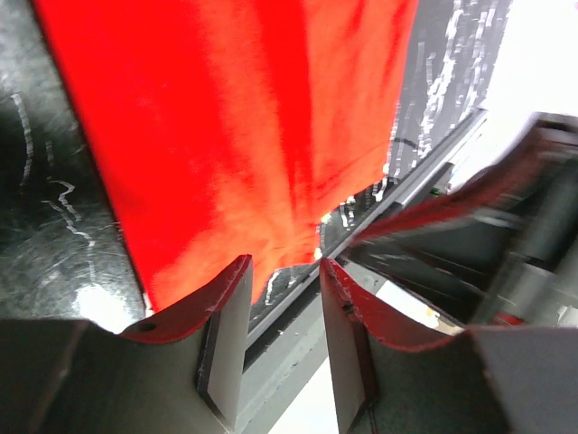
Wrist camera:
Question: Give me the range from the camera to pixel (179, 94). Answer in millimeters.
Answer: 131 millimeters

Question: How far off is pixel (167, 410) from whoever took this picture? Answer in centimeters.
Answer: 5.7 centimeters

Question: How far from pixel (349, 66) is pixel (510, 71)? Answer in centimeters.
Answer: 53.7 centimeters

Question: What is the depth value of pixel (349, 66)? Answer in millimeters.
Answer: 215 millimeters

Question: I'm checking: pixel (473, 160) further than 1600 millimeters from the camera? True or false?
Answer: False

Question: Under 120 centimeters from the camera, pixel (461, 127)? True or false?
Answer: True

